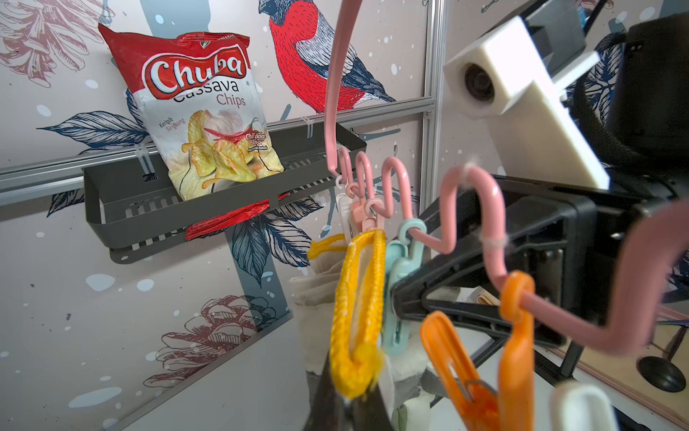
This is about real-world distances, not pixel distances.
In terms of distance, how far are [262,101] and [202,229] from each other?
0.29 m

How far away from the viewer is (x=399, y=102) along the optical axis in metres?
0.65

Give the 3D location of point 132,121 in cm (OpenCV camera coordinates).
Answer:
(-32.9, -13.1, 37.8)

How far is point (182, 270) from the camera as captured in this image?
479mm

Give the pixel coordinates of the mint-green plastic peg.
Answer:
(401,267)

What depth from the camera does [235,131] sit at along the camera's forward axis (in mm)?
333

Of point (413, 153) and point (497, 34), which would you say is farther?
point (413, 153)

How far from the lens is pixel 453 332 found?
3.68 inches

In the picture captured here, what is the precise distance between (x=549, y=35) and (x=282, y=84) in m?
0.49

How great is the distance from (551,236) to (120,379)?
2.204 feet

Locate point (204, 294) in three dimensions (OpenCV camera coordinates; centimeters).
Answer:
(-29.5, 16.7, 51.5)

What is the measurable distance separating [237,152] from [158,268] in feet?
0.94

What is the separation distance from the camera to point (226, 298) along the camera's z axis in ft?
1.79

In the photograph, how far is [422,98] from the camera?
2.326 feet

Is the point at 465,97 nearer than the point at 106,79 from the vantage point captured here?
Yes

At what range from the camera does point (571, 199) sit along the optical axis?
0.337ft

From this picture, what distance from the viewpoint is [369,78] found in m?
0.63

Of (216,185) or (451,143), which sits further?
(451,143)
